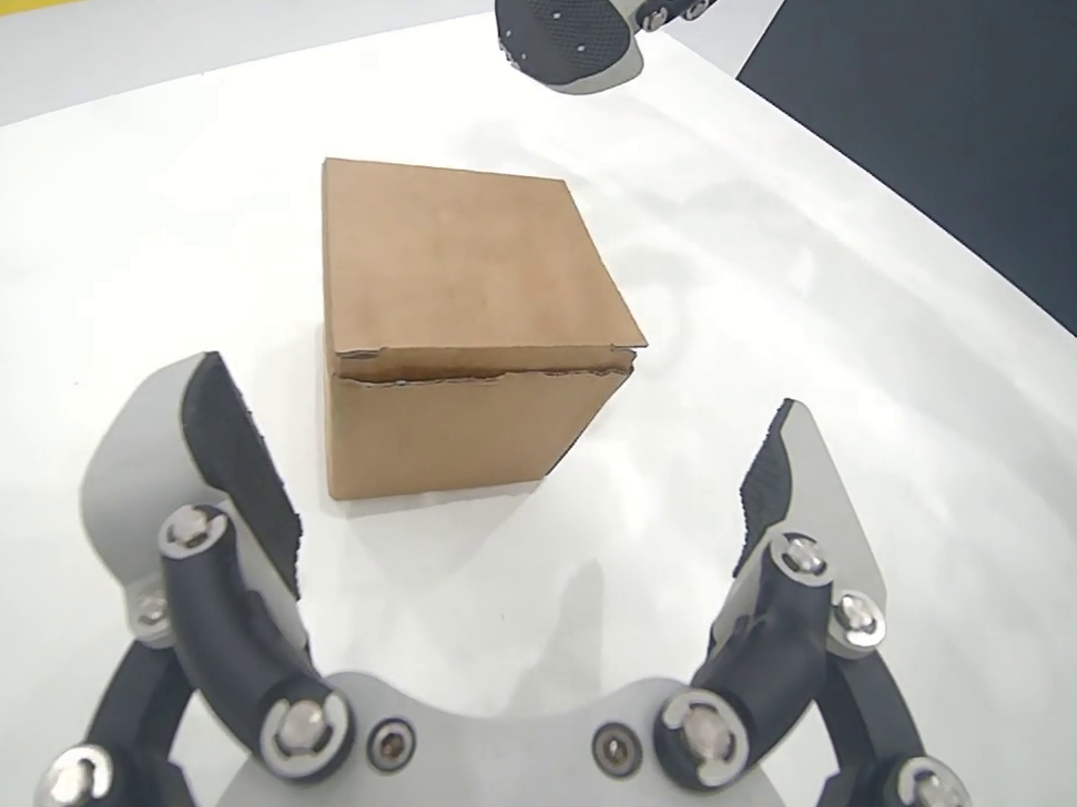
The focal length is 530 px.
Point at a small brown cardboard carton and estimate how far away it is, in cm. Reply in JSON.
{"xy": [478, 323], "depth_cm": 13.8}
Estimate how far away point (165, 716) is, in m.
0.074
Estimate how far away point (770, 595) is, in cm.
7.7
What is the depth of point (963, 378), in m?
0.330
